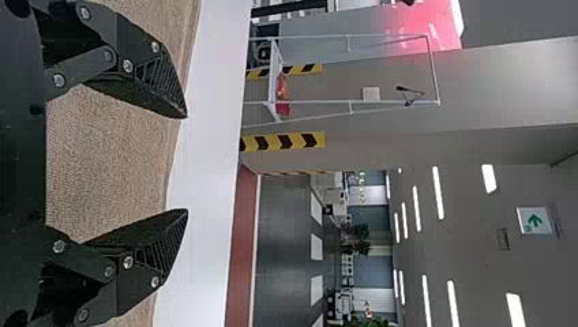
Estimate the distance from the camera to the towel at (x=112, y=157).
Answer:
0.26 m
Estimate the distance from the camera to the spot at (x=419, y=138).
Answer:
2.13 m
Estimate the distance from the camera to the spot at (x=284, y=146).
Answer:
2.31 m
